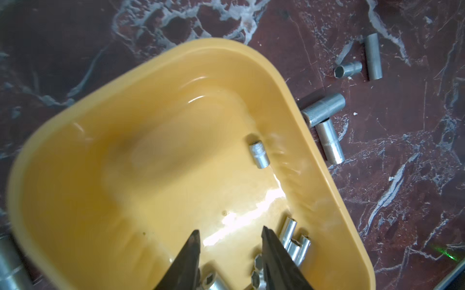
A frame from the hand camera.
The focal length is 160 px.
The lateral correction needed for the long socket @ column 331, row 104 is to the right.
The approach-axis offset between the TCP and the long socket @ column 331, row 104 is 0.10 m.
